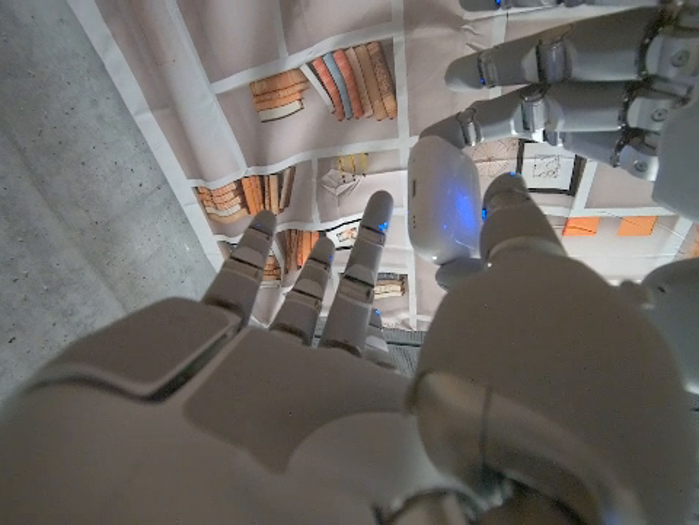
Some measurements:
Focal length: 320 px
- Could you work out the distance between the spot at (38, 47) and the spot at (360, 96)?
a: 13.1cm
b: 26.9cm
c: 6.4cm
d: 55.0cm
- d
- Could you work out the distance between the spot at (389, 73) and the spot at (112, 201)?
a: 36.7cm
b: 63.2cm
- b
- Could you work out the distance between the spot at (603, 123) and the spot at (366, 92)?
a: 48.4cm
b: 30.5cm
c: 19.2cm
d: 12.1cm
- a
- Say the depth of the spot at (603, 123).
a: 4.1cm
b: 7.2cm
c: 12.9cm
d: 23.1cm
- c
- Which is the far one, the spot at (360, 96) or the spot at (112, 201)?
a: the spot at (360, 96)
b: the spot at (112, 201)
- b
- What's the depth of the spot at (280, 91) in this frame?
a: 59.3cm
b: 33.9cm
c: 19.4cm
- a
